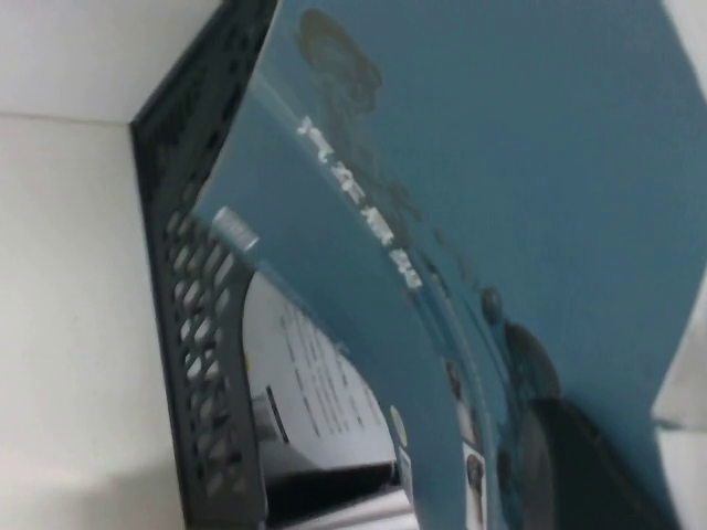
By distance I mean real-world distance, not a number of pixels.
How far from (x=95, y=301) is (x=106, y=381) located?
0.04 metres

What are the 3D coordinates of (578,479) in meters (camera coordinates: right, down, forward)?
(0.028, 0.025, 0.081)

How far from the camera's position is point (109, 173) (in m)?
0.40

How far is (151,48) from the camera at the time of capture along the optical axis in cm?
35.4

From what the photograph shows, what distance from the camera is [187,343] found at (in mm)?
365

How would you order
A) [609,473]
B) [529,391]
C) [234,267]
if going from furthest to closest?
[234,267] → [529,391] → [609,473]

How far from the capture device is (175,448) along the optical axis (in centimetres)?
37.5

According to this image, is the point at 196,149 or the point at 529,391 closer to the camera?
the point at 529,391

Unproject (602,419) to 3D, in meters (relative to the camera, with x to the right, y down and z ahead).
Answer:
(0.038, 0.022, 0.100)

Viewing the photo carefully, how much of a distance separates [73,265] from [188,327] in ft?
0.25

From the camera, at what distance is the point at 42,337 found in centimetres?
36.0

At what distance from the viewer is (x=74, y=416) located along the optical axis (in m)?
0.36

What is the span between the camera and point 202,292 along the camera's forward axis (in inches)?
13.97

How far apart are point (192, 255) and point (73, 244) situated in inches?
2.95

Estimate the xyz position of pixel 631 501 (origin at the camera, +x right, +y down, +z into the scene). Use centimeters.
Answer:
(3.2, 2.6, 7.5)

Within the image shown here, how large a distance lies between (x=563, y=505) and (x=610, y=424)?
0.03 m

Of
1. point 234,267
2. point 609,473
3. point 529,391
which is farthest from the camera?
point 234,267

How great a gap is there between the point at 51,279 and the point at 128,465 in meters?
0.11

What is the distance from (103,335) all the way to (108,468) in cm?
7.3

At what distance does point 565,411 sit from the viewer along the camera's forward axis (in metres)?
0.10

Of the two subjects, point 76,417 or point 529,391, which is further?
point 76,417

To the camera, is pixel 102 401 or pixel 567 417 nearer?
pixel 567 417

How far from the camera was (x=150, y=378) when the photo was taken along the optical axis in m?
0.38
